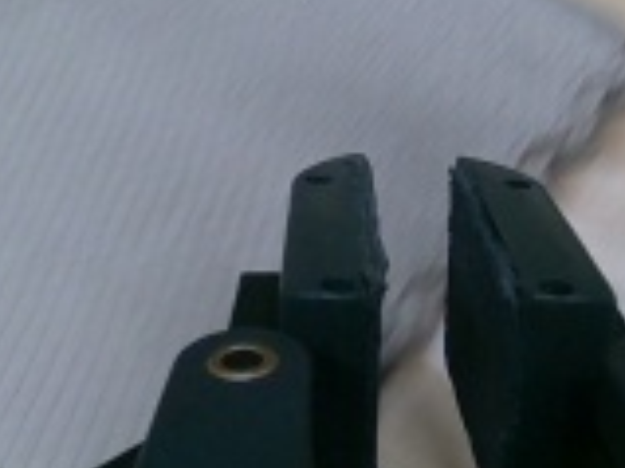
distance camera the cloth @ (100, 163)
Report lengths in metres. No need to be exact.
Around 0.15 m
Please determine how far apart the surface at (17, 273) and the surface at (56, 155) are. Report lengths in metres. No need to be exact.
Around 0.02 m
Which one is deeper in the image, the surface at (328, 119) or the surface at (493, 367)?
The surface at (328, 119)
In this image, which is closer: the surface at (395, 395) or the surface at (56, 155)?
The surface at (395, 395)
